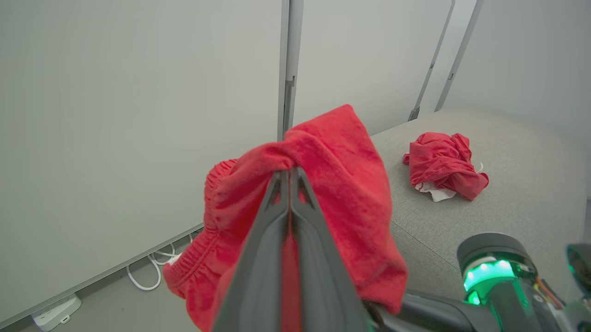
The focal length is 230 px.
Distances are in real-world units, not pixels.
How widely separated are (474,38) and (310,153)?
1.459 m

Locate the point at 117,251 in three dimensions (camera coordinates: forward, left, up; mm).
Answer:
(575, 467, -243)

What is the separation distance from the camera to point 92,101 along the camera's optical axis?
16.21 inches

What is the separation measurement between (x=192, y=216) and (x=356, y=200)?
705mm

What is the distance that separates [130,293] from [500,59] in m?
1.708

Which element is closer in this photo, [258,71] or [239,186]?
[239,186]

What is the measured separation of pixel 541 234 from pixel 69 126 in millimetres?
907

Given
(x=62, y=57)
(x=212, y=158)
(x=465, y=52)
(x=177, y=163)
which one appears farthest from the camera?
(x=465, y=52)

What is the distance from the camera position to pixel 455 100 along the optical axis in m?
1.238

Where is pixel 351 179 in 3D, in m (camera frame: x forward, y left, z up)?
(0.101, -0.025, -0.009)

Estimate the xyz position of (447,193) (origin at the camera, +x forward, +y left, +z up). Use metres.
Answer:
(0.455, -0.313, -0.070)

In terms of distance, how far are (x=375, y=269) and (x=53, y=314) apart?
0.834 meters

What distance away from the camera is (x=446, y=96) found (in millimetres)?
1286

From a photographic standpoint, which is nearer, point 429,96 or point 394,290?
point 394,290

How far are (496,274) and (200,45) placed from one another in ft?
1.944

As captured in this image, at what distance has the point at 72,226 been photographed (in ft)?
1.563

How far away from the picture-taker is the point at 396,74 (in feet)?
3.742

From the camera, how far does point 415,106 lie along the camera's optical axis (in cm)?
150.1

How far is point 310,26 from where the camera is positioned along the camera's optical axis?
0.667m

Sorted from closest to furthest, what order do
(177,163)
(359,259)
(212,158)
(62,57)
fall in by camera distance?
(359,259) < (62,57) < (177,163) < (212,158)

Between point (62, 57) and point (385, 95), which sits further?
point (385, 95)

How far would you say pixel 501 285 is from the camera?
114mm

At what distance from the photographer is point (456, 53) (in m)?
1.189
